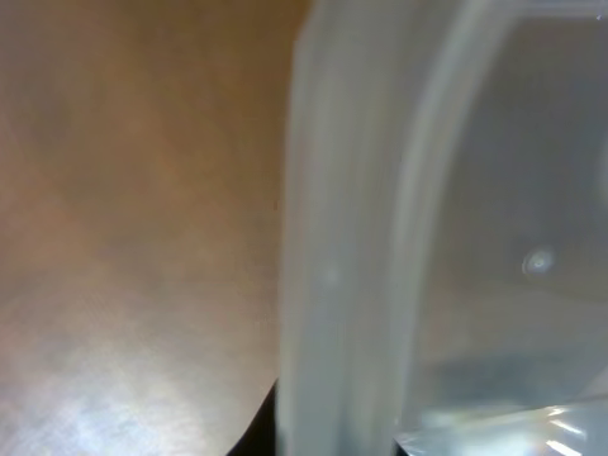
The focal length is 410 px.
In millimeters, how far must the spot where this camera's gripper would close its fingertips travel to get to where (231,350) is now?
106

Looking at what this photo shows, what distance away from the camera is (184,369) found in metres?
0.19

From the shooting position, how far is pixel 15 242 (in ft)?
0.53

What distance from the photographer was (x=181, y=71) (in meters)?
0.15

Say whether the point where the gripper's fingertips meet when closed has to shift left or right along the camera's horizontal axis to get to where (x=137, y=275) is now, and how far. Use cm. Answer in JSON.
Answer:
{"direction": "left", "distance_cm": 7.2}

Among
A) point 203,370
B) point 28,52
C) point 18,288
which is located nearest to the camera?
point 28,52

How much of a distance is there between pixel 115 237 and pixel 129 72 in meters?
0.06

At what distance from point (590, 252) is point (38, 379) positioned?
0.868 feet

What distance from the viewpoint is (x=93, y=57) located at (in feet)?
0.47

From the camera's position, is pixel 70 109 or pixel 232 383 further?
pixel 232 383

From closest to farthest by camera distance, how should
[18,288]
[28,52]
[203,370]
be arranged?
[28,52], [18,288], [203,370]

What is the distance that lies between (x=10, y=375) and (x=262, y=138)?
146mm

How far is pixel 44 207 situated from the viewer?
0.16 metres

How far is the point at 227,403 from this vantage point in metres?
0.20

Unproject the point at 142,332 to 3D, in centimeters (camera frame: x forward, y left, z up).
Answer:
(18.1, 7.0, -4.5)

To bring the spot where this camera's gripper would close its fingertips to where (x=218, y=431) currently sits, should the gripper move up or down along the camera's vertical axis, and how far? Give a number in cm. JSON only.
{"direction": "down", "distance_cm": 6.8}

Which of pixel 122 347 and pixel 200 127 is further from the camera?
pixel 122 347

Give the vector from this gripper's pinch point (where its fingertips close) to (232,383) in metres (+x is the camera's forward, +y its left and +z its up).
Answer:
(0.103, 0.037, -0.040)

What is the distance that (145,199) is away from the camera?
16.3 cm

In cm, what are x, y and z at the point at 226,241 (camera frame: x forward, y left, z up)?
(17.4, 3.2, -0.6)

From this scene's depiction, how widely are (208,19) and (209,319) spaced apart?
0.12 metres

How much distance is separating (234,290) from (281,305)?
0.02m

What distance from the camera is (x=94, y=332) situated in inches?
6.98

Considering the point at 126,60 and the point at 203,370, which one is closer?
the point at 126,60

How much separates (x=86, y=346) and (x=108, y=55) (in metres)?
0.12

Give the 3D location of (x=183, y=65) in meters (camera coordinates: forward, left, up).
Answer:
(0.150, 0.043, 0.059)

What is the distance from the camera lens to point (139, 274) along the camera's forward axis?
0.17 metres
